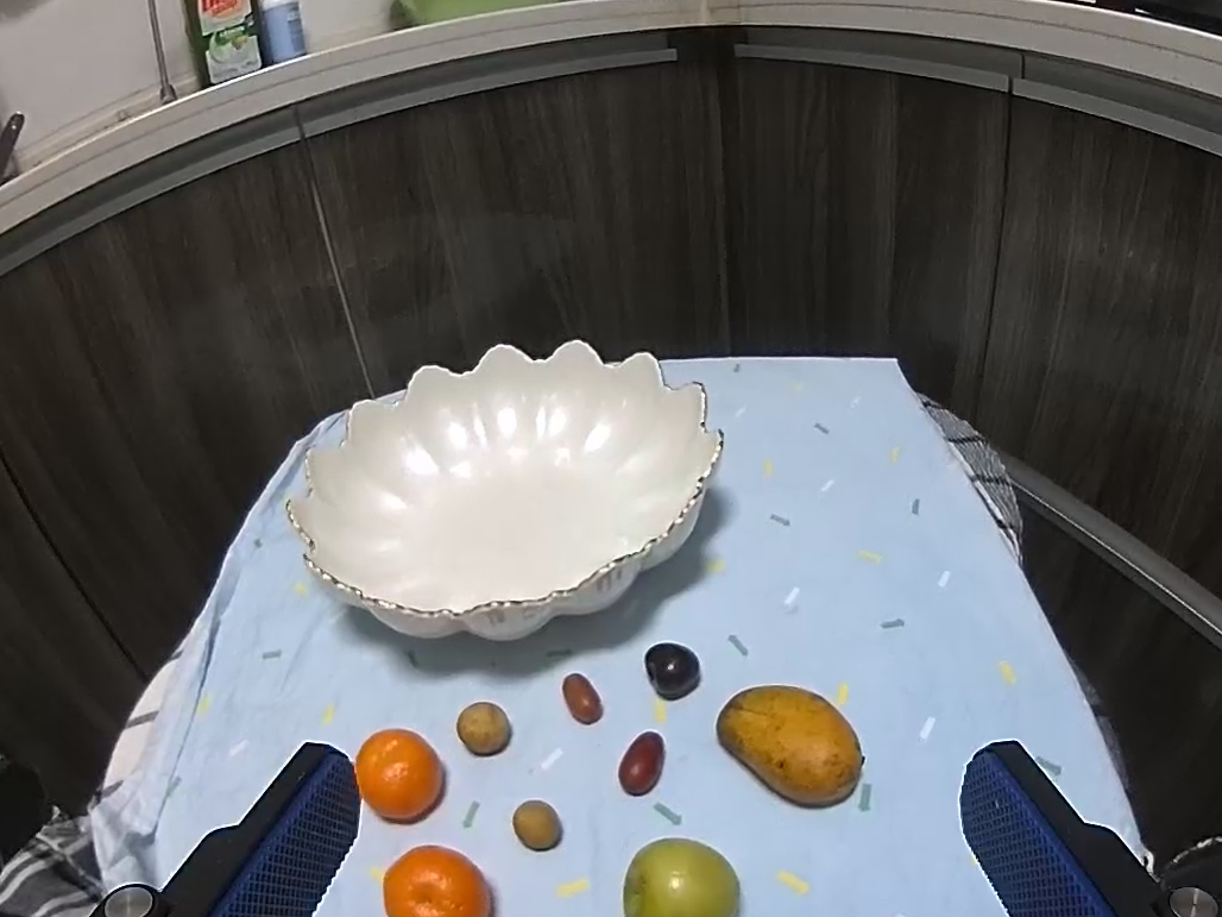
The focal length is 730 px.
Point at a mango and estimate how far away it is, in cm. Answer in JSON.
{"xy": [789, 736], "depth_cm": 32.1}
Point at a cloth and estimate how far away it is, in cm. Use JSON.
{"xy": [842, 559], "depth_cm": 45.1}
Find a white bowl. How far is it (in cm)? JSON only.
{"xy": [492, 501], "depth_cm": 51.8}
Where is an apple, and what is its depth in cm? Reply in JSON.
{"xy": [678, 892], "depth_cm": 25.9}
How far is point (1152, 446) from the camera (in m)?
0.452
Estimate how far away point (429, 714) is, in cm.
38.5
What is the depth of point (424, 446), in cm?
54.1
